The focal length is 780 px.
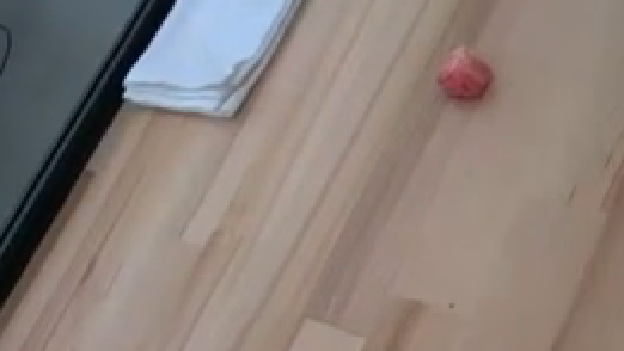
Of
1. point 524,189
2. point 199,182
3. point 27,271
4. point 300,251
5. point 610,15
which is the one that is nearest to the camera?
point 524,189

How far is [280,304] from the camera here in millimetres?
420

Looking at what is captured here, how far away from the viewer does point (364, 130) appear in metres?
0.452

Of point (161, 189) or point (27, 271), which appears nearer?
point (161, 189)

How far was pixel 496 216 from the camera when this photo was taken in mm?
371

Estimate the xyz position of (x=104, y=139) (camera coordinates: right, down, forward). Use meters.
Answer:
(-0.146, -0.023, 0.596)

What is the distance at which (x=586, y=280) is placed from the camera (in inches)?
12.85

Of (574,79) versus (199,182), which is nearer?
(574,79)

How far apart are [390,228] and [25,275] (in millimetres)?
289

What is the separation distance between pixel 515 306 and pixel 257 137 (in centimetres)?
22.0

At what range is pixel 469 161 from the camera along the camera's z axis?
39.8 cm

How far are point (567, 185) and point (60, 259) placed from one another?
1.152 feet

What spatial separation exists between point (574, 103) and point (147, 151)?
30.1 cm

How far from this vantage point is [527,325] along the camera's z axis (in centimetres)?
33.1

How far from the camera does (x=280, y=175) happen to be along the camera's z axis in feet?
1.548

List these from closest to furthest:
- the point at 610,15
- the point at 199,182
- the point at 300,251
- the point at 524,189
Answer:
the point at 524,189 < the point at 610,15 < the point at 300,251 < the point at 199,182

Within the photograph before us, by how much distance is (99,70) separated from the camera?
2.013 ft

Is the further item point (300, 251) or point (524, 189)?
point (300, 251)

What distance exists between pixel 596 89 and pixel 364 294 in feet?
0.511

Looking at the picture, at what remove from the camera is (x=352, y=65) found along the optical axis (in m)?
0.487

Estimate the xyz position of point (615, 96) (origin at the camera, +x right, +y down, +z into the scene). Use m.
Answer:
(0.148, -0.039, 0.368)

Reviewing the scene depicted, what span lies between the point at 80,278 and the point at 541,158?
314mm

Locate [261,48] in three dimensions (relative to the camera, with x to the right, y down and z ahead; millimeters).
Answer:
(-30, -80, 527)
